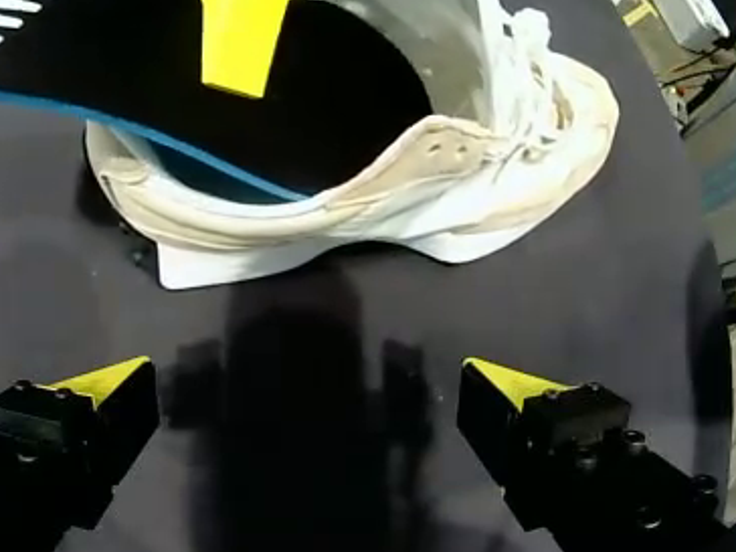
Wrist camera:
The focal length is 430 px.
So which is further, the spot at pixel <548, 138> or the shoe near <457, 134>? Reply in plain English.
Of the two, the spot at pixel <548, 138> and the shoe near <457, 134>, the farther is the spot at pixel <548, 138>.
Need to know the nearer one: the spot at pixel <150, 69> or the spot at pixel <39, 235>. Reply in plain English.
In the comparison between the spot at pixel <150, 69> and the spot at pixel <39, 235>, the closer to the camera is the spot at pixel <150, 69>.
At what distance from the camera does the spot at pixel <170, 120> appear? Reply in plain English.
Looking through the camera, the spot at pixel <170, 120> is about 99mm away.
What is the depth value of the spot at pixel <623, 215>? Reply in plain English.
Looking through the camera, the spot at pixel <623, 215> is about 270mm away.
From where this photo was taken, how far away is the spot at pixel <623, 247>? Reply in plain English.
The scene depth at the spot at pixel <623, 247> is 264mm.
